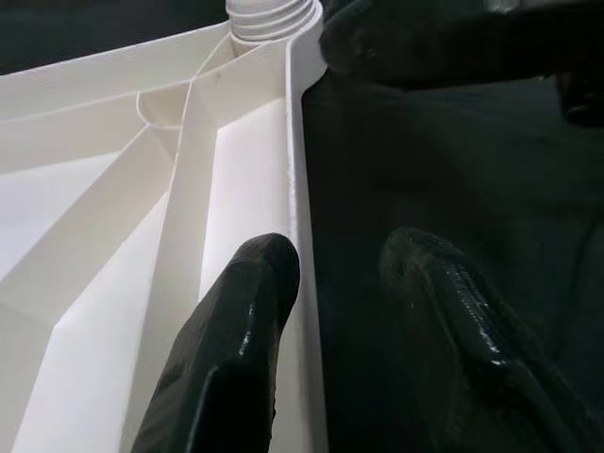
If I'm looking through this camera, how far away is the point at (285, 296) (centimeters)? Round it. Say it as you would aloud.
Eight centimetres
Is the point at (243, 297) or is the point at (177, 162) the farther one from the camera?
The point at (177, 162)
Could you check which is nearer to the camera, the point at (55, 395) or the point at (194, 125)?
The point at (55, 395)
